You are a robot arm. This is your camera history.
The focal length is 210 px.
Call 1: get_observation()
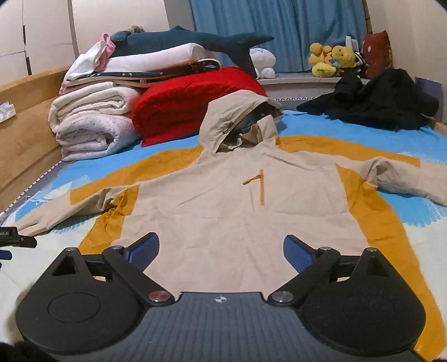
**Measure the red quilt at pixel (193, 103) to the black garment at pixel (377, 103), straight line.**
80.1 centimetres

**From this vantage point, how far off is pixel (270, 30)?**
151.3 centimetres

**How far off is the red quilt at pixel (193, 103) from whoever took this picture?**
77.5 centimetres

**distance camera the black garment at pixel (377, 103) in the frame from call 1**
67.9 centimetres

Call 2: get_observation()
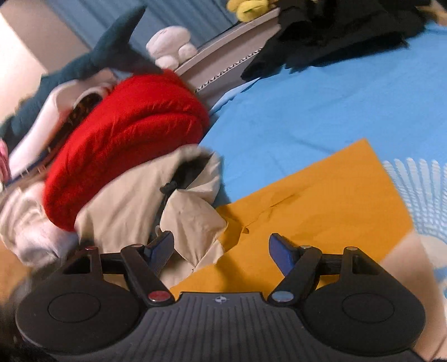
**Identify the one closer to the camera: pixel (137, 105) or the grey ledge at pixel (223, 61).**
pixel (137, 105)

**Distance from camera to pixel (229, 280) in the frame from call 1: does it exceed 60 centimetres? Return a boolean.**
false

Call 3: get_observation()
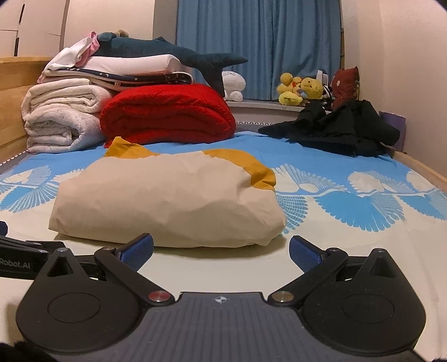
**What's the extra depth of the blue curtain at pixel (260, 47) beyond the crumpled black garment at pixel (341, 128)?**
87.4 centimetres

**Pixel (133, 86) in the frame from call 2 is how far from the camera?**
49.0 centimetres

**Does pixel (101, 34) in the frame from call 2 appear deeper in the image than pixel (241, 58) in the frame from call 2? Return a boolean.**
true

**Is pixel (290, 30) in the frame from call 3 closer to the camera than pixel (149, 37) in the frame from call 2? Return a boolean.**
false

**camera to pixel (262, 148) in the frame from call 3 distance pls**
79.8 centimetres

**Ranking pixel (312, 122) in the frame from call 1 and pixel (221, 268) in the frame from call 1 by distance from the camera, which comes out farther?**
pixel (312, 122) in the frame from call 1

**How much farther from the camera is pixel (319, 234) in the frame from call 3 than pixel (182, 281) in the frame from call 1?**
5.0 centimetres

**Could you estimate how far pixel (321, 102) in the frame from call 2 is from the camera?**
32.4 centimetres

